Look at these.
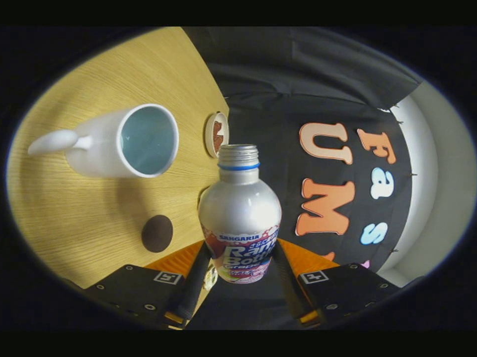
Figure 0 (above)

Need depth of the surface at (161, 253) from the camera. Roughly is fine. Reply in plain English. It's about 31 centimeters away.
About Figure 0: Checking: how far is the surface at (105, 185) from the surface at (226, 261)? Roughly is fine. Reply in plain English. Around 20 centimeters.
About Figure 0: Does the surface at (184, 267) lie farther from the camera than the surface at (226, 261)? nope
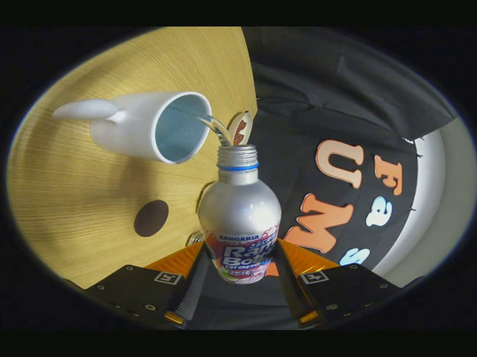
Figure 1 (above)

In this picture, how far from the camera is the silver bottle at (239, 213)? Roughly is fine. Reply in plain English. Close to 10 centimeters.
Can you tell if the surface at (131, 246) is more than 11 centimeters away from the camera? yep
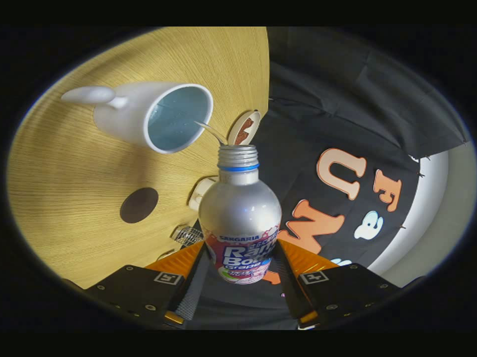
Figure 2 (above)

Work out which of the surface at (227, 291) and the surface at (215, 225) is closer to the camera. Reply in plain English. Should be the surface at (215, 225).
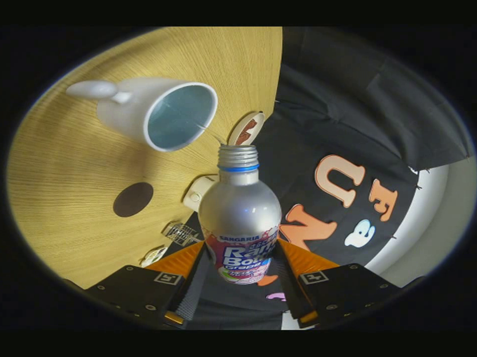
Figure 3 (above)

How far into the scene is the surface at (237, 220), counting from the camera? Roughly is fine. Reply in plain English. About 10 centimeters.
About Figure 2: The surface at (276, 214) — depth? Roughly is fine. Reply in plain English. Looks like 11 centimeters.
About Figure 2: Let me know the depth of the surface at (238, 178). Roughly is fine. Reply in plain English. I'd estimate 11 centimeters.
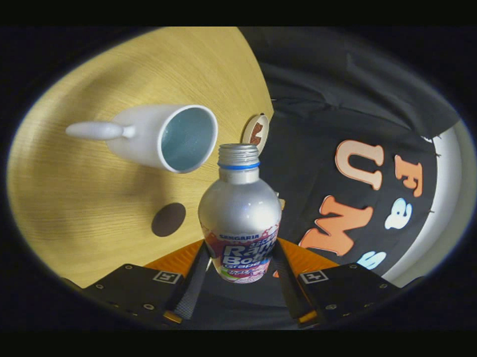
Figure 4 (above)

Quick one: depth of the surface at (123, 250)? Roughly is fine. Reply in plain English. The depth is 21 centimeters.
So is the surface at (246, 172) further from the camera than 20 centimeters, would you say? nope
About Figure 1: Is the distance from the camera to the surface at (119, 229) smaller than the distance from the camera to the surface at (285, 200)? yep
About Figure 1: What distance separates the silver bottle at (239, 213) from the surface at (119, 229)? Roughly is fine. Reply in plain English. Close to 25 centimeters.
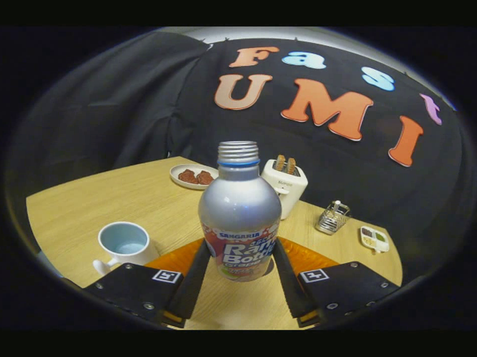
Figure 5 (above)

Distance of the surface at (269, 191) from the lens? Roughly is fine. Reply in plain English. The surface at (269, 191) sits about 11 centimeters away.
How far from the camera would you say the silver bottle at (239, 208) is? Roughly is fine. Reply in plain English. Around 10 centimeters.
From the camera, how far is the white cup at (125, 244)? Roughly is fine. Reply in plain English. Its depth is about 20 centimeters.
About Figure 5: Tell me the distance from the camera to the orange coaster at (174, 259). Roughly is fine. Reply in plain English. Around 10 centimeters.
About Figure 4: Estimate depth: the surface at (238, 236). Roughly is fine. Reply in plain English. Estimated at 10 centimeters.
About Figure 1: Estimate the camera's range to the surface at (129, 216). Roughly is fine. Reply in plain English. It's 23 centimeters away.
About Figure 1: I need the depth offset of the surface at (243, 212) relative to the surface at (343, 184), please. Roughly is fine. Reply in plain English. Depth difference is -61 centimeters.
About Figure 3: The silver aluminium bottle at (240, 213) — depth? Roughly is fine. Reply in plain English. Somewhere near 10 centimeters.
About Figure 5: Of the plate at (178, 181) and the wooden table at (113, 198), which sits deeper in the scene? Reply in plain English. It's the plate.
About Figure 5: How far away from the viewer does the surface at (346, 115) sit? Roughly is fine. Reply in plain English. Roughly 57 centimeters from the viewpoint.
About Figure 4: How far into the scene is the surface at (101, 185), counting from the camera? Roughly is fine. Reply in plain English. About 16 centimeters.
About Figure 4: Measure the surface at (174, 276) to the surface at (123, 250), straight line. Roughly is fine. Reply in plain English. It comes to 25 centimeters.
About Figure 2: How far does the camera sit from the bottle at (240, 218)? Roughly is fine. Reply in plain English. Depth: 10 centimeters.
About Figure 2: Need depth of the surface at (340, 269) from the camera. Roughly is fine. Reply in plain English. About 7 centimeters from the camera.
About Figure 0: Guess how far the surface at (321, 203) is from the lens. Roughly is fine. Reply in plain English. I'd estimate 71 centimeters.
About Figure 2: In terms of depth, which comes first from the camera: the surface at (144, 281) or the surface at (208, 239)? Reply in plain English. It looks like the surface at (144, 281) is nearer.
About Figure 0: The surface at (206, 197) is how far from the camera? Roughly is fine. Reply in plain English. The depth is 11 centimeters.
